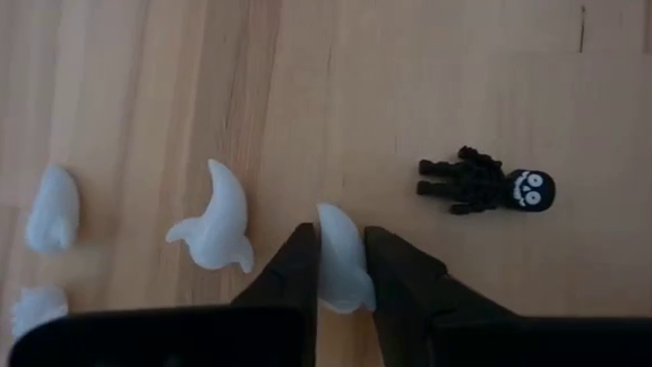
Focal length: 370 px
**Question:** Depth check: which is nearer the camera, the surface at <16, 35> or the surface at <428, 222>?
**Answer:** surface at <428, 222>

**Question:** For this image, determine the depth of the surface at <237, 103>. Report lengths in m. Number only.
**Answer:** 0.117

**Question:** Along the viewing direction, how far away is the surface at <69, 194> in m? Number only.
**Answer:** 0.123

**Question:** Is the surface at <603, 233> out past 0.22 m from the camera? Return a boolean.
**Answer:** false

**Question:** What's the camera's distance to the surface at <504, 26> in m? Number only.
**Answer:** 0.105

